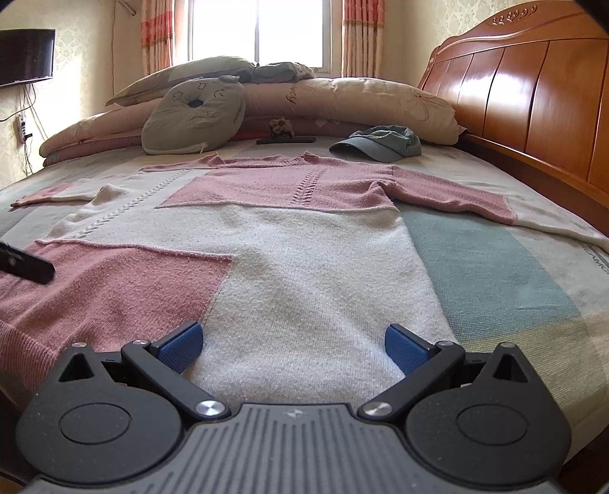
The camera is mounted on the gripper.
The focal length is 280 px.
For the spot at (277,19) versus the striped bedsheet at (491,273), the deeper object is the spot at (277,19).
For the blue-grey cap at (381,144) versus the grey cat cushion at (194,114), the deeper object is the grey cat cushion.
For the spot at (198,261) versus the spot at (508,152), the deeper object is the spot at (508,152).
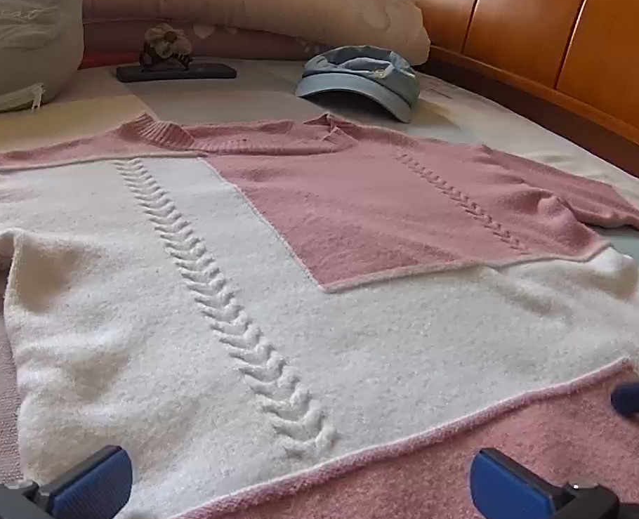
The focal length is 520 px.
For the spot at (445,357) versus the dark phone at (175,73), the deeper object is the dark phone at (175,73).
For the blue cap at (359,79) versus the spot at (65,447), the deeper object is the blue cap at (359,79).
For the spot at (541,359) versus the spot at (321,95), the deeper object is the spot at (321,95).
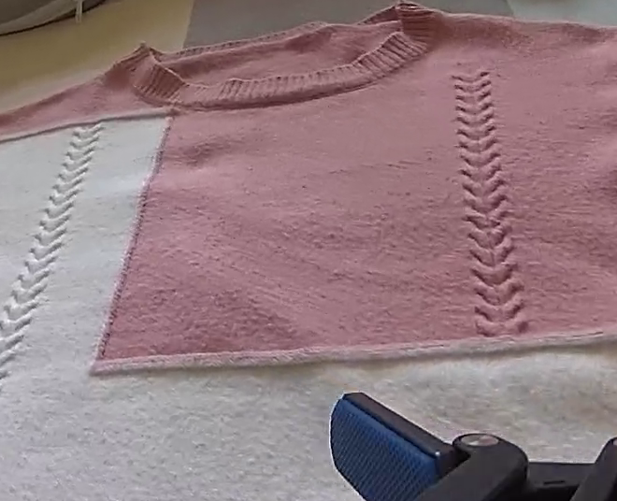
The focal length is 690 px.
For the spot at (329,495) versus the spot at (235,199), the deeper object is the spot at (235,199).
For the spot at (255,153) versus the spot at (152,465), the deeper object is the spot at (255,153).
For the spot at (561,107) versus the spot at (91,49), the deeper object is the spot at (91,49).
